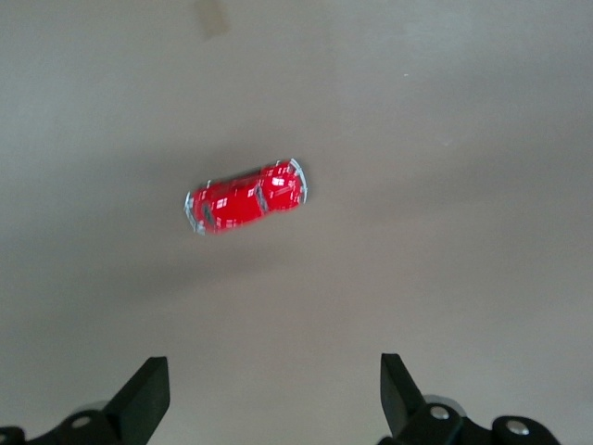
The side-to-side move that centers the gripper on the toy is 0.038 m left.
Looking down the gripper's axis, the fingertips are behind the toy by 0.166 m.
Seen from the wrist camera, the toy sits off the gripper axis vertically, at 0.074 m up.
